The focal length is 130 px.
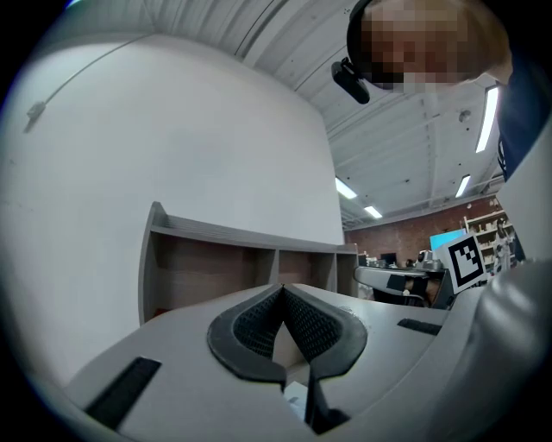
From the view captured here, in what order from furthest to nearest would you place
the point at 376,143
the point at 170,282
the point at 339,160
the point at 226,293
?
the point at 339,160 > the point at 376,143 > the point at 226,293 > the point at 170,282

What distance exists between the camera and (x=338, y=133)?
1591 mm

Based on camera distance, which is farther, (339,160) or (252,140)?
(339,160)

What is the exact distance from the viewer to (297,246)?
0.562m

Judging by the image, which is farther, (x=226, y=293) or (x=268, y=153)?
(x=268, y=153)

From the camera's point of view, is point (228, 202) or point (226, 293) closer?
point (226, 293)

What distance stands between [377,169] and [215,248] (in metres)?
3.020

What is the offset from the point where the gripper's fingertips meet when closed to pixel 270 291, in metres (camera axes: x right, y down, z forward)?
(-0.015, 0.003, -0.014)

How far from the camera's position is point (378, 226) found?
14.152 ft

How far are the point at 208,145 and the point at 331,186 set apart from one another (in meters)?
0.836

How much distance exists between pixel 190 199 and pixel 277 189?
14.22 inches

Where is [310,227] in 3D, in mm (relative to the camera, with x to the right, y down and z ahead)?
(168, 38, 671)

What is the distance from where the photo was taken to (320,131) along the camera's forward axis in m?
1.105

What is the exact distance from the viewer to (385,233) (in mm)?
4089

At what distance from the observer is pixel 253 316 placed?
7.1 cm

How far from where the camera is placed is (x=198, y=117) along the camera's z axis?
0.417 meters

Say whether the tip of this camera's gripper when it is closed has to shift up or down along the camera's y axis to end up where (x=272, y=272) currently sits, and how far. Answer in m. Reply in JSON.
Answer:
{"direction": "down", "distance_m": 0.091}

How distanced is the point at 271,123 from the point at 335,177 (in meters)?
0.650

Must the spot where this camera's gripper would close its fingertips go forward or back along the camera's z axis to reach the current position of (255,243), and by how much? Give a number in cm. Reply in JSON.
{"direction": "forward", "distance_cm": 22.2}

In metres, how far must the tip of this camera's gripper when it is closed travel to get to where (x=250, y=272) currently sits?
0.362

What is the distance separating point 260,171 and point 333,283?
0.580m

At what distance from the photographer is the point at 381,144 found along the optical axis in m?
1.603

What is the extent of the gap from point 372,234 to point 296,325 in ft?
18.502

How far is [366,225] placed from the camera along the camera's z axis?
447.0cm

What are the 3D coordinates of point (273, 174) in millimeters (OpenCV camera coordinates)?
(-24, -215, 596)

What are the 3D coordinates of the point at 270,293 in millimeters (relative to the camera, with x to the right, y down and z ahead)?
(-7, 57, 94)

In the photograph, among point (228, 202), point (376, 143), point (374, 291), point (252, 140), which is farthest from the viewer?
point (376, 143)
